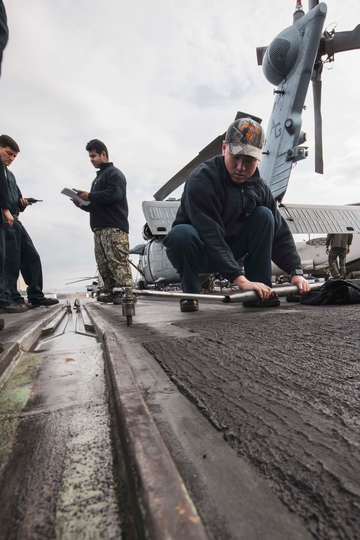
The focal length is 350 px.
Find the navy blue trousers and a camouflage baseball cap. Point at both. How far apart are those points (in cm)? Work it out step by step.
Navy blue trousers: pixel (240, 247), depth ≈ 198.5 cm
Camouflage baseball cap: pixel (245, 138), depth ≈ 157.7 cm
Difference across the image ≈ 47.1 cm
Depth difference = 198.5 − 157.7 = 40.8 cm
Straight-line distance = √(difference across the image² + depth difference²) = √(47.1² + 40.8²) = 62.3 cm
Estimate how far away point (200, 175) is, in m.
1.670
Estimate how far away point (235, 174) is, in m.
1.664
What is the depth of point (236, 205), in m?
1.746
